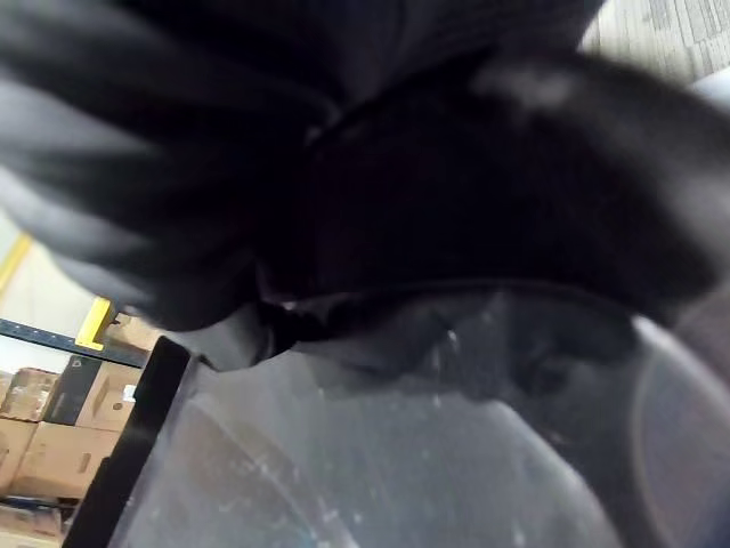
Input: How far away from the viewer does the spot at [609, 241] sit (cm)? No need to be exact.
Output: 12 cm.
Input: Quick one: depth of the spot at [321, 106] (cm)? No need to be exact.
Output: Estimated at 7 cm.
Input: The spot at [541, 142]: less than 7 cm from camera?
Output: Nope
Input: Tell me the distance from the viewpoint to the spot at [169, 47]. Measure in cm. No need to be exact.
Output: Close to 5 cm.
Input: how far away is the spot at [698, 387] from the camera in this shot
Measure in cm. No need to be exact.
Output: The camera is 8 cm from the spot at [698, 387].
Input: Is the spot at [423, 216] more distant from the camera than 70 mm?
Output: Yep
